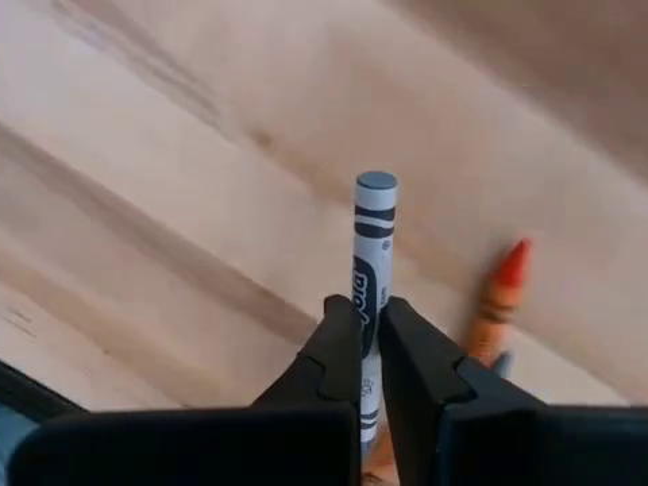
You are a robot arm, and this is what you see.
Prompt: I'm trying to tell which is farther from the camera, the point at (x=544, y=180) or the grey-blue crayon near (x=369, y=272).
Response: point at (x=544, y=180)

Prompt: Compute the norm of the vector from the grey-blue crayon near (x=369, y=272) to the orange crayon near (x=500, y=297). Give it in centimeters. Leave out the unit.
Response: 5.1

Prompt: When you look at this photo, can you tell me which of the two, the point at (x=454, y=222) or the point at (x=33, y=257), is positioned farther away from the camera that took it?
Response: point at (x=33, y=257)

Prompt: distance from camera to the orange crayon near (x=500, y=297), in centimeters? Leave out the unit.
Response: 12.4

Prompt: What's the z-distance of the point at (x=99, y=158) from the camera, in centimeters? Leave out the unit.
Response: 13.5

Prompt: How far does the camera sit from the point at (x=596, y=300), in centimeters? Leave out the unit.
Response: 12.4

Prompt: Estimate how far the point at (x=315, y=134) lies from the point at (x=632, y=208) in the physical scene. Give it in centimeters. Leave out the unit.
Response: 8.7

Prompt: Work out how far the point at (x=315, y=134) is from the camera's viewpoint. Give it in centimeters. Leave out the unit.
Response: 12.1

